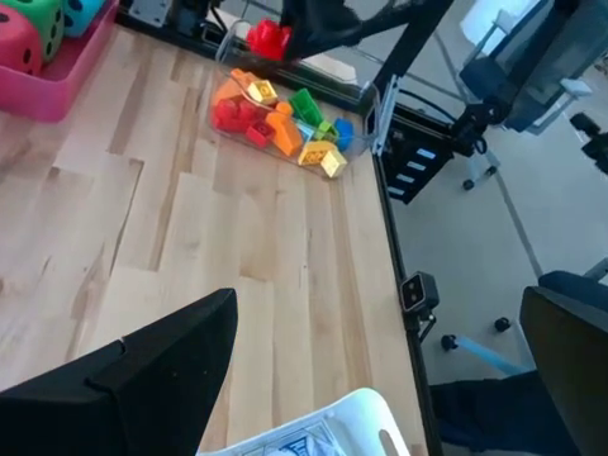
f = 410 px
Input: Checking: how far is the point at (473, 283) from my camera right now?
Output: Roughly 195.3 cm.
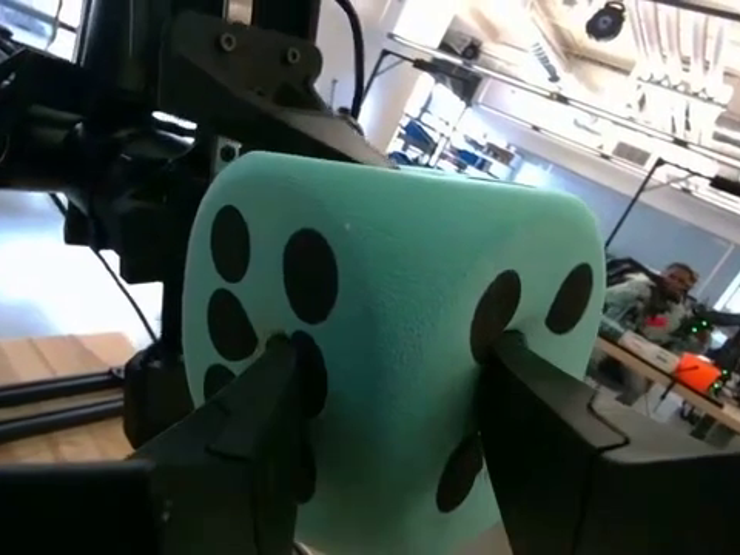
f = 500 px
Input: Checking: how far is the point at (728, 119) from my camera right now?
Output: Roughly 459.6 cm.
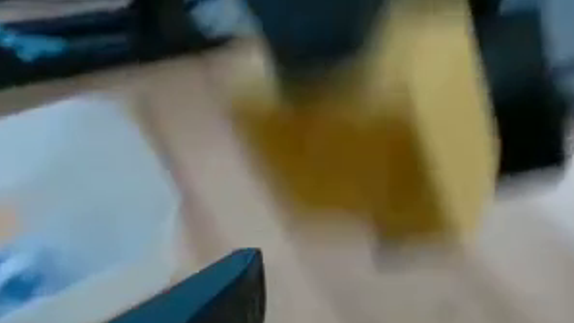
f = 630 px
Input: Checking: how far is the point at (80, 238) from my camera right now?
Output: Roughly 48.0 cm.
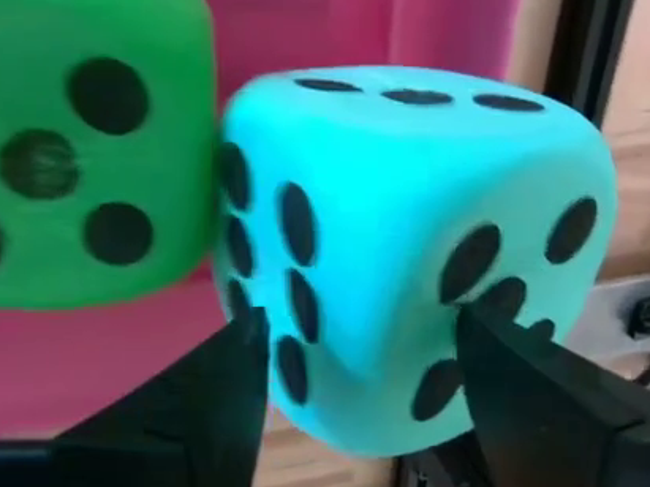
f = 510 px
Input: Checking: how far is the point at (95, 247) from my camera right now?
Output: Roughly 12.7 cm.
